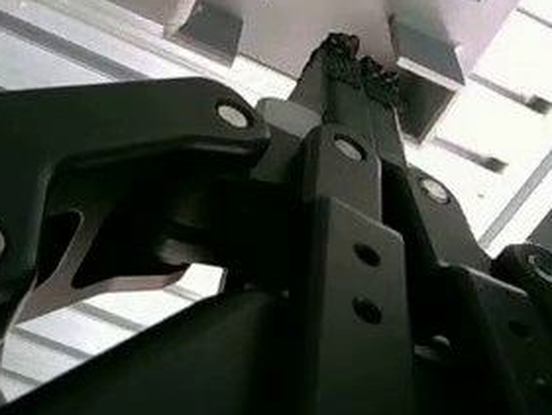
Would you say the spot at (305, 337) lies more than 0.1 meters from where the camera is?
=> nope
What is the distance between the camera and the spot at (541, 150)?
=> That's 39.9 centimeters.
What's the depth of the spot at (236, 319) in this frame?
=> I'd estimate 8.4 centimeters.
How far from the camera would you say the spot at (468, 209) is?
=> Maybe 42.2 centimeters.
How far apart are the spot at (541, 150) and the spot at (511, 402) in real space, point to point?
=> Approximately 34.0 centimeters.
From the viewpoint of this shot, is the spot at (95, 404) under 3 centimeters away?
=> nope
